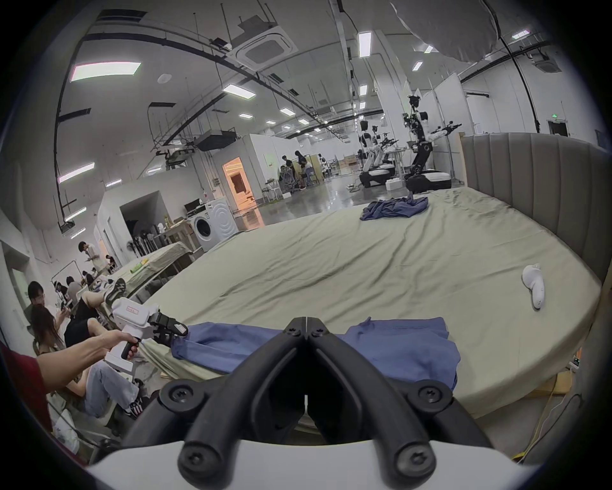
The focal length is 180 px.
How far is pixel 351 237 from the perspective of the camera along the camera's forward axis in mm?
742

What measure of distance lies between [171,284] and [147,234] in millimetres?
6277

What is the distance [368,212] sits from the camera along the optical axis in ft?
2.907

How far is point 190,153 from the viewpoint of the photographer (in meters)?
6.102

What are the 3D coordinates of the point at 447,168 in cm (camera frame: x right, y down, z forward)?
(281.6, -153.1, 269.5)

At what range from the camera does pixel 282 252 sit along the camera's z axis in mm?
820

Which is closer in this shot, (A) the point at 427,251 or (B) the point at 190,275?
(A) the point at 427,251

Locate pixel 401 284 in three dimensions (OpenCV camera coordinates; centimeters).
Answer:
(23.8, 9.6, 40.5)

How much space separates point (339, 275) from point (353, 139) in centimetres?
781.6

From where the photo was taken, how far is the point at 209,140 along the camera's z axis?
5541 mm

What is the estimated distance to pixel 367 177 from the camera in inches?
150.55

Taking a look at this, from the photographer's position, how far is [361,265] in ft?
1.758

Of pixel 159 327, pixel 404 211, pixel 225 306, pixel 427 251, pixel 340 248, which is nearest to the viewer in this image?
pixel 159 327

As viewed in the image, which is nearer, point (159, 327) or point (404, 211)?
point (159, 327)

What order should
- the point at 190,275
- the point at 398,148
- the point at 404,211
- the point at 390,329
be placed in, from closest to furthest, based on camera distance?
1. the point at 390,329
2. the point at 404,211
3. the point at 190,275
4. the point at 398,148

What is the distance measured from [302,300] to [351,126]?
26.656 ft

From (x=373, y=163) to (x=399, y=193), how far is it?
4.814 feet

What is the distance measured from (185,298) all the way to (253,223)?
374.4cm

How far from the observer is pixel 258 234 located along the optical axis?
1239 mm

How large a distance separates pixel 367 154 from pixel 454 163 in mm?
1964

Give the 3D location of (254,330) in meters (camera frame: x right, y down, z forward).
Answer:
(-0.125, 0.209, 0.401)

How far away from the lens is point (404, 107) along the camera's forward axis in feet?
13.404
